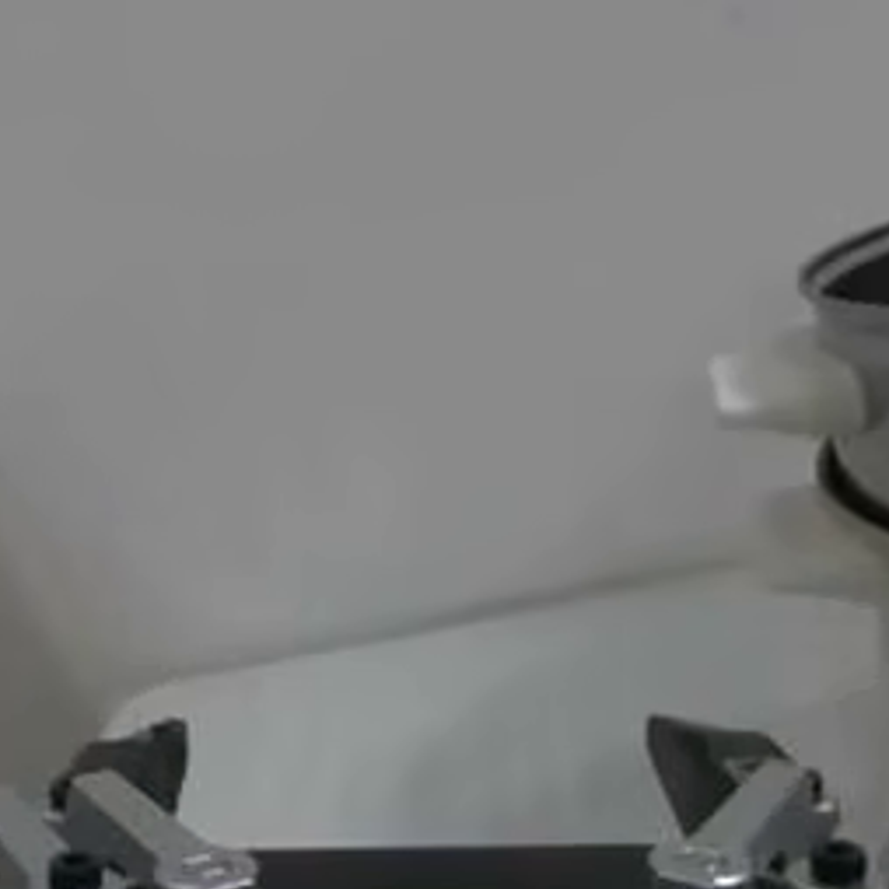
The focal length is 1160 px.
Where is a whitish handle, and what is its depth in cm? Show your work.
Location: (789, 393)
Edges: (712, 383), (859, 383)
Span in pixels = 859 - 712 = 147 px
Physical span ≈ 5.1 cm
Distance = focal length · physical span / span in pixels = 1160 · 5.1 / 147 = 40.2 cm
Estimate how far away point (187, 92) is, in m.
0.71
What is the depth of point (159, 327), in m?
0.76
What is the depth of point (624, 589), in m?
0.76
